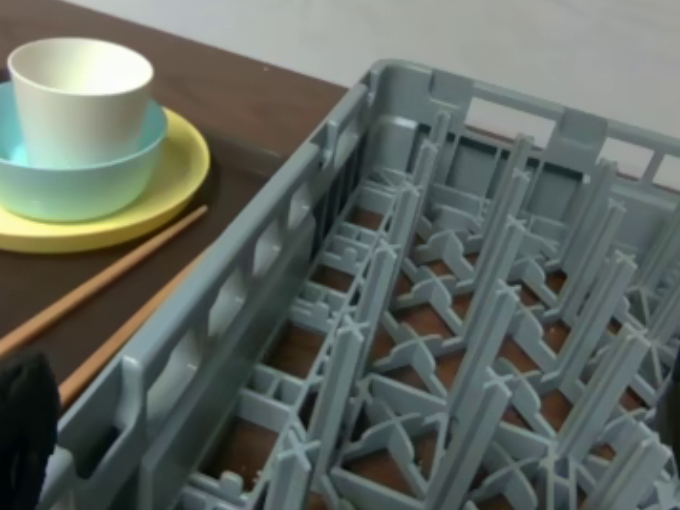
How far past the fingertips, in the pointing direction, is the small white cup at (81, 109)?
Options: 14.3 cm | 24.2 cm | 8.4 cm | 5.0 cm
24.2 cm

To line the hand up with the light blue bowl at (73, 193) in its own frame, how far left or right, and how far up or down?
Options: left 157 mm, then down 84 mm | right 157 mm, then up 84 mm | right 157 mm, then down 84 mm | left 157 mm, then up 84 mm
left 157 mm, then down 84 mm

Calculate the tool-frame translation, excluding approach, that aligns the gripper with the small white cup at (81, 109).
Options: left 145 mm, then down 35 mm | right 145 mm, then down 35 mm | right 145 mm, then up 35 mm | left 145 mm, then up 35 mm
left 145 mm, then down 35 mm

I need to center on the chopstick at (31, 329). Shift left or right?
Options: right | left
left

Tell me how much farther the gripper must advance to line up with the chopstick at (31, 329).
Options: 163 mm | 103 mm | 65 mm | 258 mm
163 mm

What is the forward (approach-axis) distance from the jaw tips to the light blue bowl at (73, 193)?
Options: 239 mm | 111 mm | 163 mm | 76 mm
239 mm

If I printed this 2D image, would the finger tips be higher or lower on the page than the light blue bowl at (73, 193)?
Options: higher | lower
lower

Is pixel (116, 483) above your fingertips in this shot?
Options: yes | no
no

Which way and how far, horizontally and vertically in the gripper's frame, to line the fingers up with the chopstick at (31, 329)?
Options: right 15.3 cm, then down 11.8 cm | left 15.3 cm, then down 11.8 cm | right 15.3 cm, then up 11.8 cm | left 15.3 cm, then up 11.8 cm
left 15.3 cm, then down 11.8 cm

